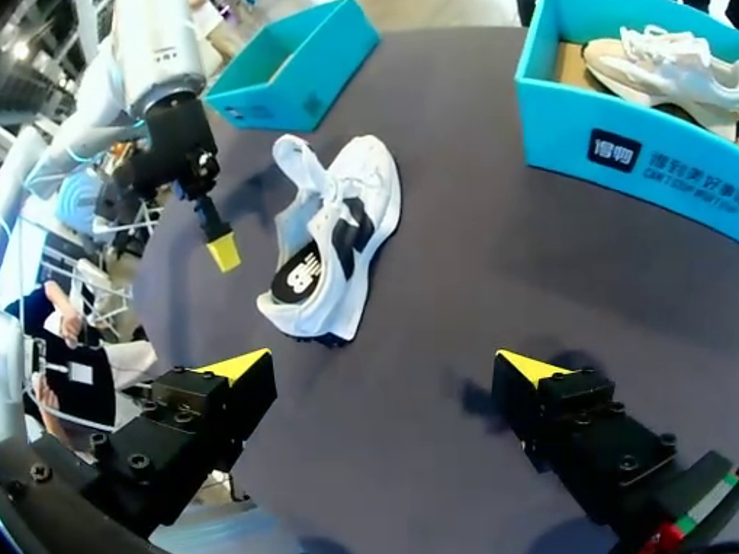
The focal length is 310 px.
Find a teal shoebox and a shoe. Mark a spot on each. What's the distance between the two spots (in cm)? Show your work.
Teal shoebox: pixel (598, 138), depth ≈ 23.6 cm
Shoe: pixel (343, 213), depth ≈ 35.1 cm
Gap in the image plane ≈ 27.0 cm
Depth gap = 35.1 - 23.6 = 11.5 cm
Total distance = sqrt(gap in the image plane^2 + depth gap^2) = sqrt(27.0^2 + 11.5^2) = 29.3 cm
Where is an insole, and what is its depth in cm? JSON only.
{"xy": [295, 283], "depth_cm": 33.4}
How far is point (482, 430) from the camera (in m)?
0.27
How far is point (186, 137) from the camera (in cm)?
23.3
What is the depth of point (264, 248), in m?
0.51
